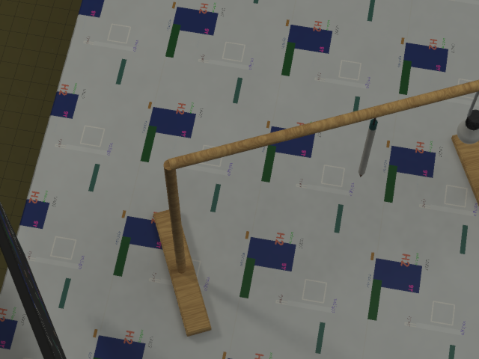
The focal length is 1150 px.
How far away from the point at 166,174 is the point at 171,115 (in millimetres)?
367

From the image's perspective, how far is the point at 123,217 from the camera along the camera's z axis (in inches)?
55.68

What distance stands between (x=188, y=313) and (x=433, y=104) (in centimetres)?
42.4

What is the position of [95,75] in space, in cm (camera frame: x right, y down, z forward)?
(-18.8, -13.5, 149.6)

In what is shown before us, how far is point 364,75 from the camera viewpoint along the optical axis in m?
1.499

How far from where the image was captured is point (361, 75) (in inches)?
59.01

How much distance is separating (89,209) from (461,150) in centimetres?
47.2

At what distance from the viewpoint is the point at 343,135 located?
1.462 meters

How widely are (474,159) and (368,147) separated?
28.4cm

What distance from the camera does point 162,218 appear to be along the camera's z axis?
1401mm

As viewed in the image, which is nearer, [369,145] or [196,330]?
[369,145]

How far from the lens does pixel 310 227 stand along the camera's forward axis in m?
1.410

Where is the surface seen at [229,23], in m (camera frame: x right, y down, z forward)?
(-0.014, -0.209, 1.530)

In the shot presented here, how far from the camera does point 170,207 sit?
119.0 centimetres

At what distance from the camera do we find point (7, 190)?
2111 millimetres

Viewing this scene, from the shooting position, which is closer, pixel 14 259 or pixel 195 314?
pixel 14 259
